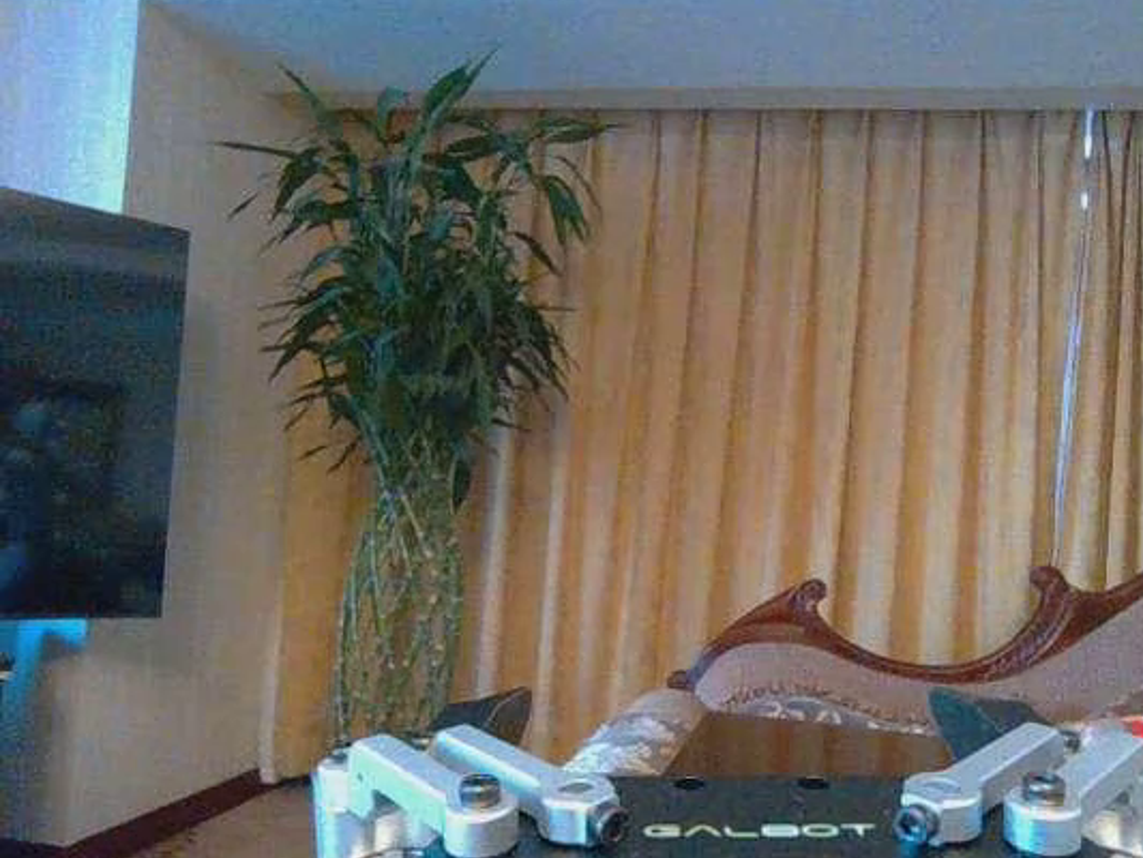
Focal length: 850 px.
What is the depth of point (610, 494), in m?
2.739
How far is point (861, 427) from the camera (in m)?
2.616
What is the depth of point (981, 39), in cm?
214.3
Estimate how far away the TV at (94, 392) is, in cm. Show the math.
Physical size ≈ 93.4 cm
Edges: (94, 211), (94, 616)
Size in pixels = 616 - 211 = 405 px
Depth = focal length × physical size / size in pixels = 850 × 93.4 / 405 = 196.0 cm
